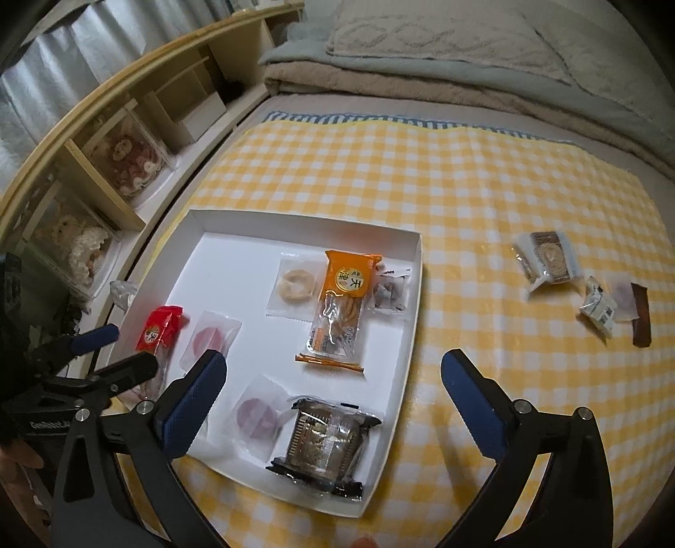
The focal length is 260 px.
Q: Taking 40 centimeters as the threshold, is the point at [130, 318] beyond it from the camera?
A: No.
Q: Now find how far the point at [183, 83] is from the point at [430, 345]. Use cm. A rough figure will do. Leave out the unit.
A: 78
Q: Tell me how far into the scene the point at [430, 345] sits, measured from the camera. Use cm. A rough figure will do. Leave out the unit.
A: 23
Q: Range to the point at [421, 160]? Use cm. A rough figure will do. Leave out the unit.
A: 36
